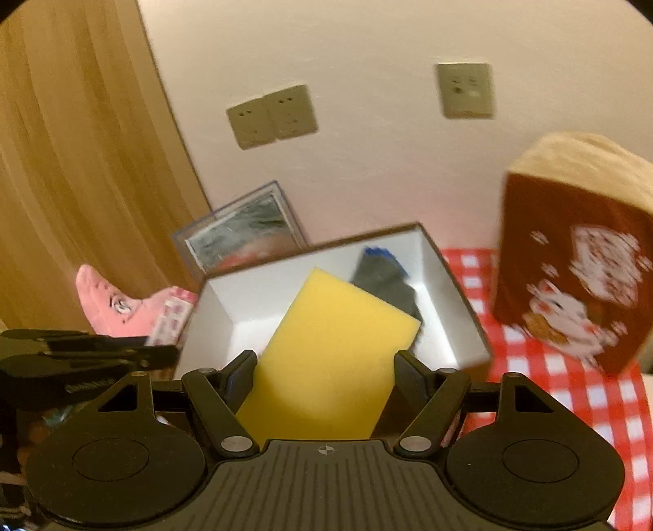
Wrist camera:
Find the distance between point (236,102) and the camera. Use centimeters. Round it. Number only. 49
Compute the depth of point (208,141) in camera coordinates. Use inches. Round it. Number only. 22
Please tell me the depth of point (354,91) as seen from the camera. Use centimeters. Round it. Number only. 42
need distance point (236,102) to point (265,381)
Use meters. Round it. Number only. 0.54
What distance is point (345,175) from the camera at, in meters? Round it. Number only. 0.53
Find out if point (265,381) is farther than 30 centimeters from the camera no
